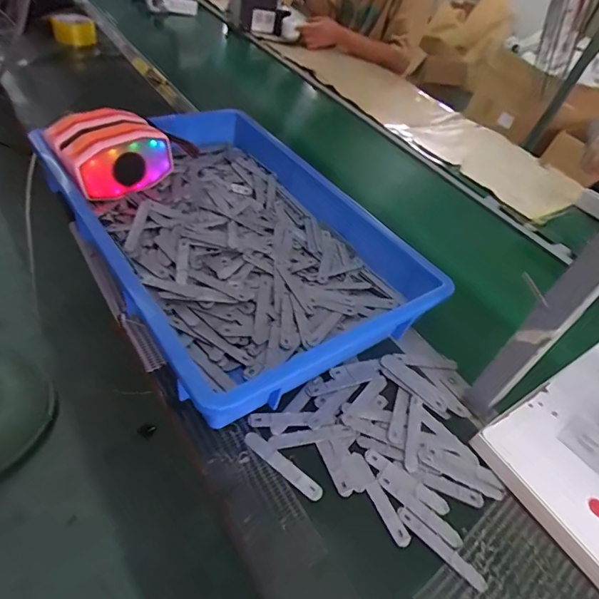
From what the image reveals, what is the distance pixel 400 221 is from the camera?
1.68 meters

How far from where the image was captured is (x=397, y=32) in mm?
1376

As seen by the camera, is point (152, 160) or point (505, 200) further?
point (505, 200)

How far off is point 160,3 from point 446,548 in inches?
68.08

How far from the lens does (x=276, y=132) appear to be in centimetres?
189.0

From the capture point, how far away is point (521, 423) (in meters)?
0.49

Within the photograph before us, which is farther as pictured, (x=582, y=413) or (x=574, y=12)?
(x=574, y=12)

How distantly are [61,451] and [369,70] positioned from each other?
1.44 meters

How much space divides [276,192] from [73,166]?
0.32m

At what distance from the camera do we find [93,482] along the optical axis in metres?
1.10

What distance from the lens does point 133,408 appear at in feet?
4.11

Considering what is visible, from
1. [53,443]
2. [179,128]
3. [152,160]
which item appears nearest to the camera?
[152,160]

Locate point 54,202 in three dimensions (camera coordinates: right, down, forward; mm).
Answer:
(-692, -275, 1218)

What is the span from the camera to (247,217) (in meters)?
0.71

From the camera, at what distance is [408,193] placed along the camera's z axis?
5.292 ft

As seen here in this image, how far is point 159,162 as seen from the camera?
67.2cm

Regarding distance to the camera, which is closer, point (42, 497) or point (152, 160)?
point (152, 160)

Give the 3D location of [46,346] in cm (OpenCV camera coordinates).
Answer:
(-94.3, 17.7, 160.7)

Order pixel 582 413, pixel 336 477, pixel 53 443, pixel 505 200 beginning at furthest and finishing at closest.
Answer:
pixel 53 443
pixel 505 200
pixel 582 413
pixel 336 477

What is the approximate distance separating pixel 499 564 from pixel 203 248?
0.50 metres

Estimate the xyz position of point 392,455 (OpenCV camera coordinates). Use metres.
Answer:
(0.101, 0.168, 0.466)

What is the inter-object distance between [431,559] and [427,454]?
0.10 metres

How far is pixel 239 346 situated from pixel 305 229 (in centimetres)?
27.2
